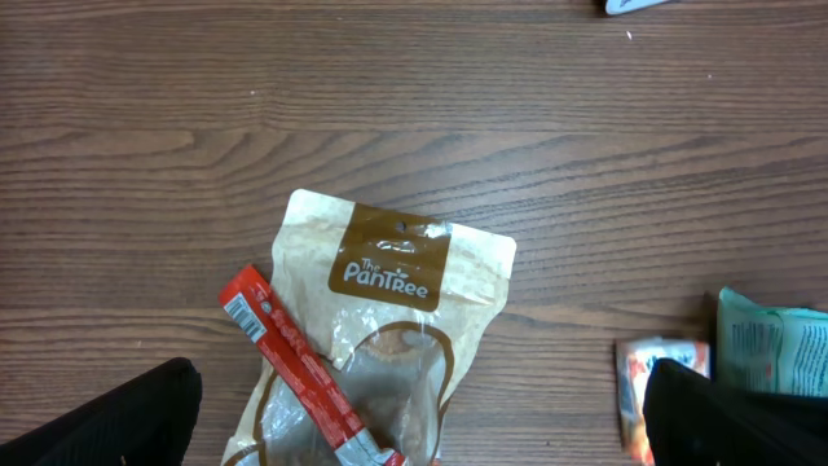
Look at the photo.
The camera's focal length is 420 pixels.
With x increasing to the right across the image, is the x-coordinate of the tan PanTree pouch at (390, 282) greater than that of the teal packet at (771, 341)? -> No.
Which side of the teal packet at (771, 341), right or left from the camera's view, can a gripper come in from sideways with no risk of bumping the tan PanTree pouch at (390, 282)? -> Right.
